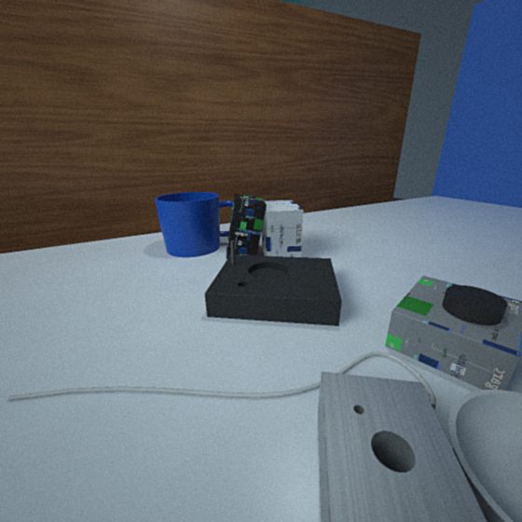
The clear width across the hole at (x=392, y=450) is 1.8cm.
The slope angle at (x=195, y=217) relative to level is 88°.
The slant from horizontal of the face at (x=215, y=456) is 0°.
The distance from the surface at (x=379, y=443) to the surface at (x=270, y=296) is 14.3cm.
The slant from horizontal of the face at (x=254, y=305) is 90°.
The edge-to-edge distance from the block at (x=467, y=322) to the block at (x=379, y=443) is 6.1cm.
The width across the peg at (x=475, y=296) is 3.8cm.
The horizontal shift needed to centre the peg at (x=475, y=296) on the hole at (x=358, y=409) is 14.3cm.
